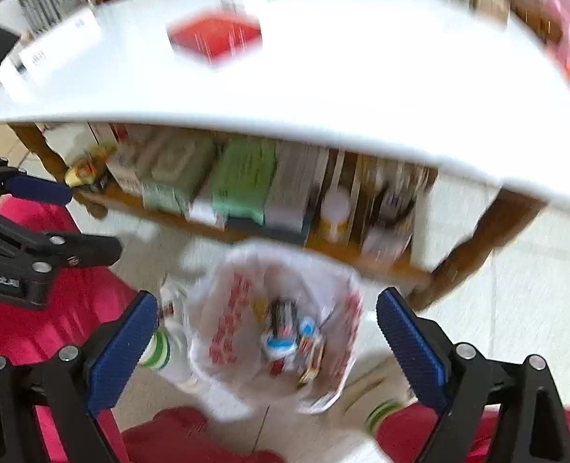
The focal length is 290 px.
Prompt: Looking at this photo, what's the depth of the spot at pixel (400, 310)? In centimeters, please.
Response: 9.8 centimeters

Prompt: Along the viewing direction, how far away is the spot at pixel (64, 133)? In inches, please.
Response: 40.4 inches

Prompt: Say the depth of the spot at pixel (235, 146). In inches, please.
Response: 21.6 inches

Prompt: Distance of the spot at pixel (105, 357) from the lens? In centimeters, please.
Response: 6.8 centimeters

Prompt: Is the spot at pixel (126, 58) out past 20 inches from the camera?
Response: no

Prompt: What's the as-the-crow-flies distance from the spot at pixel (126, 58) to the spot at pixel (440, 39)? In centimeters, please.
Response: 35.1 centimeters

